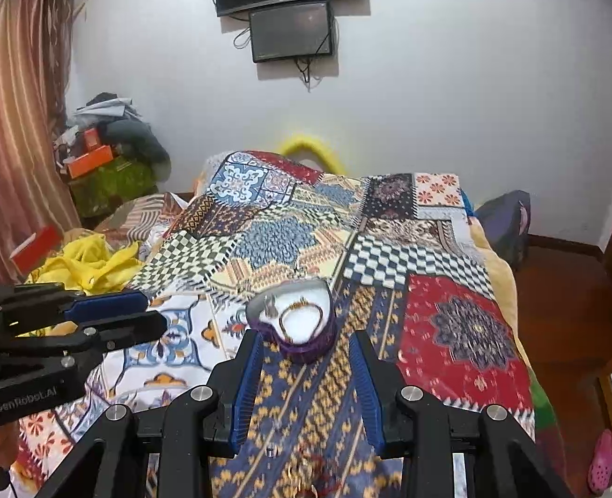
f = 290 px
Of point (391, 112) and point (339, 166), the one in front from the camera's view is point (391, 112).
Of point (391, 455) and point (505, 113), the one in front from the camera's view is point (391, 455).
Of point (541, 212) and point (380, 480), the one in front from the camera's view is point (380, 480).
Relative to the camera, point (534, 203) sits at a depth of 127 cm.
